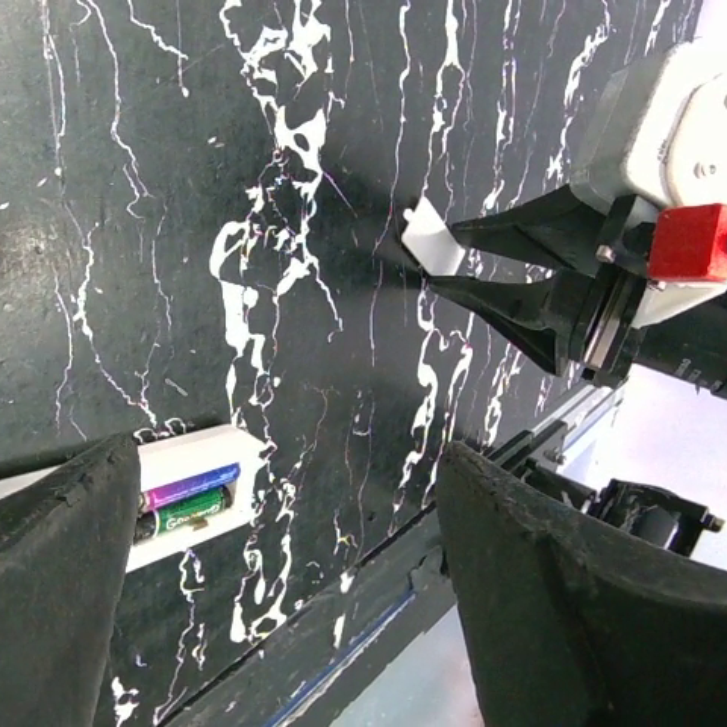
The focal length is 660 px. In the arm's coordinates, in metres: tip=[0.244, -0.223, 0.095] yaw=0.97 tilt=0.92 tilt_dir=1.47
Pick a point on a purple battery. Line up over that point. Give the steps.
Purple battery: pixel (215, 477)
Spot straight below the gripper: (82, 346)
Gap right in the image ≈ 0.032 m
Gap up in the image ≈ -0.057 m
Image right, in the arm's axes = (cos(yaw), sin(yaw)) = (cos(0.97), sin(0.97)) = (0.565, 0.825)
Image up, in the arm's axes = (-sin(yaw), cos(yaw)) = (-0.825, 0.565)
Move = gap right × image right + gap up × image up = 0.032 × (0.565, 0.825) + (-0.057) × (-0.825, 0.565) = (0.065, -0.006) m
New position = tip + move = (0.244, -0.223) + (0.065, -0.006) = (0.309, -0.229) m
Length of the move = √(0.065² + (-0.006)²) = 0.065 m
Already lined up (within 0.02 m)? 0.065 ≥ 0.02, so no
